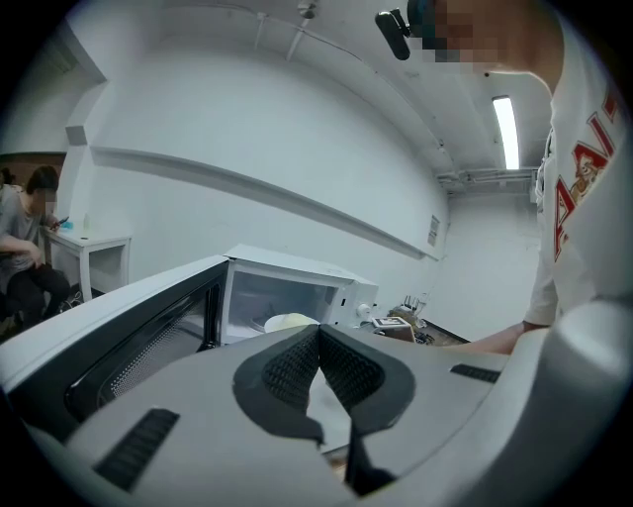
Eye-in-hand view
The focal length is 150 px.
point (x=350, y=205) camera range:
1.6 m.
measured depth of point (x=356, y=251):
1.9 m.
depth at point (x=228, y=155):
1.0 m.
